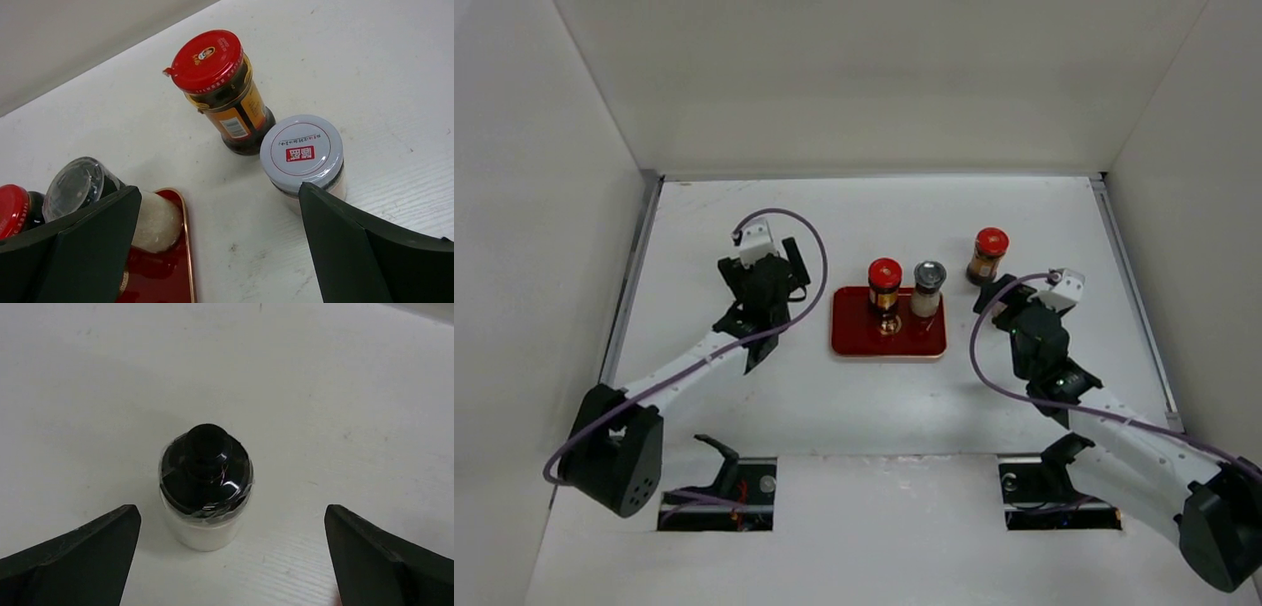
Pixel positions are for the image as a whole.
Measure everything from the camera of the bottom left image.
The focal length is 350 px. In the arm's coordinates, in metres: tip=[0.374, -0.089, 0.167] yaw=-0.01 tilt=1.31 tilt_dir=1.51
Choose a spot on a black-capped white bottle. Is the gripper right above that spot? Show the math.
Black-capped white bottle: at (206, 485)
Spot straight below the gripper: (209, 570)
Gap right in the picture ~ -0.009 m
Gap up in the picture ~ 0.029 m
Picture right, in the arm's axes = (cos(yaw), sin(yaw)) = (cos(-0.01), sin(-0.01)) = (1.000, -0.010)
Picture up, in the arm's axes = (-sin(yaw), cos(yaw)) = (0.010, 1.000)
Move = gap right * picture right + gap up * picture up = -0.009 * (1.000, -0.010) + 0.029 * (0.010, 1.000) = (-0.009, 0.029) m
Target = tip + move = (0.374, -0.089) + (-0.009, 0.029) = (0.365, -0.060) m
Distance to move = sqrt((-0.009)**2 + 0.029**2) = 0.030 m
Lined up (within 0.02 m)? 0.030 >= 0.02, so no
